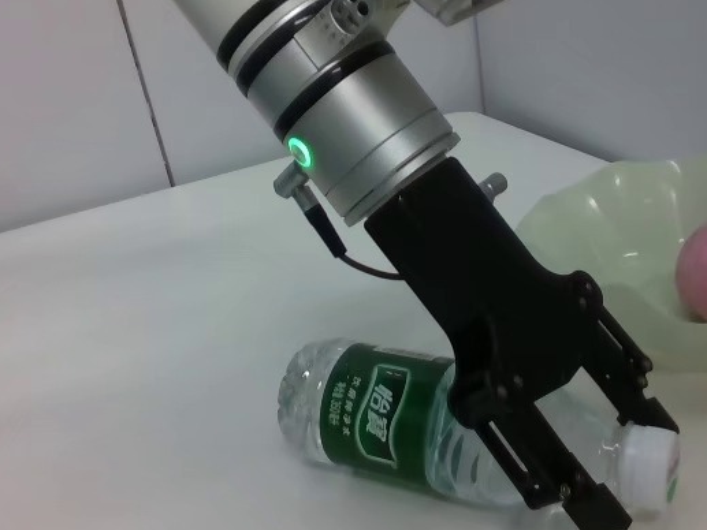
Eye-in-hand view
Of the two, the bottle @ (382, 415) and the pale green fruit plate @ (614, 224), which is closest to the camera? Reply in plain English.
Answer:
For the bottle @ (382, 415) versus the pale green fruit plate @ (614, 224), closer to the camera is the bottle.
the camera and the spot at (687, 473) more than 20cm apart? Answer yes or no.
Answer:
Yes
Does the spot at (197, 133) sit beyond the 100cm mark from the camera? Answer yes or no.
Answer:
No
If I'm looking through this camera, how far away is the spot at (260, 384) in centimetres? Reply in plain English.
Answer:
The distance between the lens and the spot at (260, 384) is 49.7cm.
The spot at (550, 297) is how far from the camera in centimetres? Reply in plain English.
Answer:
From where the picture was taken, the spot at (550, 297) is about 29.9cm away.
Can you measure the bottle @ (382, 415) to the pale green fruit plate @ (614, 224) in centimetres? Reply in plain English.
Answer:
In the real scene, the bottle @ (382, 415) and the pale green fruit plate @ (614, 224) are separated by 25.1cm, point to point.
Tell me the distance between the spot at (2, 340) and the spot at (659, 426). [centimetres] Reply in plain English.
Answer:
The Euclidean distance from the spot at (2, 340) to the spot at (659, 426) measures 46.2cm.
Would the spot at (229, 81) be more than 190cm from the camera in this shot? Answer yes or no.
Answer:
No
